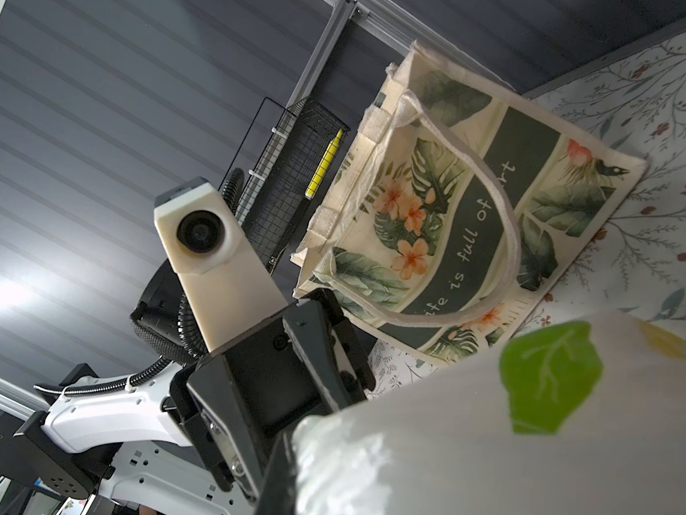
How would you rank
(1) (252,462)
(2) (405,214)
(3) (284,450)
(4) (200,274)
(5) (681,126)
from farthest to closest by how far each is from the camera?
1. (5) (681,126)
2. (2) (405,214)
3. (4) (200,274)
4. (1) (252,462)
5. (3) (284,450)

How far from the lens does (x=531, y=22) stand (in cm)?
55.4

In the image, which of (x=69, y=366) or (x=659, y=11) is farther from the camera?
(x=69, y=366)

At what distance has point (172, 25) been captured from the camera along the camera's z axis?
1.969 ft

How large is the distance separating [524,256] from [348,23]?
0.543m

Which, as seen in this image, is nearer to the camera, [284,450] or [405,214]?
[284,450]

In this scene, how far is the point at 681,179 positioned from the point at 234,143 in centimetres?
62.5

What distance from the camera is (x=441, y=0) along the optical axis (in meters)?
0.593

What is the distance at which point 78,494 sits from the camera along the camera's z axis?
1.156 ft

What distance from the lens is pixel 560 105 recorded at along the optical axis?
1.791 feet

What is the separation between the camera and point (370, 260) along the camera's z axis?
0.333 metres

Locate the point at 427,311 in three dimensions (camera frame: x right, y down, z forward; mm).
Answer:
(88, 55, 374)

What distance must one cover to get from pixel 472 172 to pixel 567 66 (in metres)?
0.398

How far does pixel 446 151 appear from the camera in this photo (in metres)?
0.345

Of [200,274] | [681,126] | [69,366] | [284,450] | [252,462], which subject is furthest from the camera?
[69,366]

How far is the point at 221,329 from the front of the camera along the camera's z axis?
16.9cm

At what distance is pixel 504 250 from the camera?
0.377m

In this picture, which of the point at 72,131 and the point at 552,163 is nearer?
the point at 552,163

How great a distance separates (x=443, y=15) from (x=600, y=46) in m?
0.243

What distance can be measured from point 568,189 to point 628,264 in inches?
3.43

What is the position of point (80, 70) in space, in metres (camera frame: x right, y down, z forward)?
(-0.507, -0.340, 0.579)

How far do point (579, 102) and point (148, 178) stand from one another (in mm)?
731

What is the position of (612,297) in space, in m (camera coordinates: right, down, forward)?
(0.239, 0.034, 0.333)
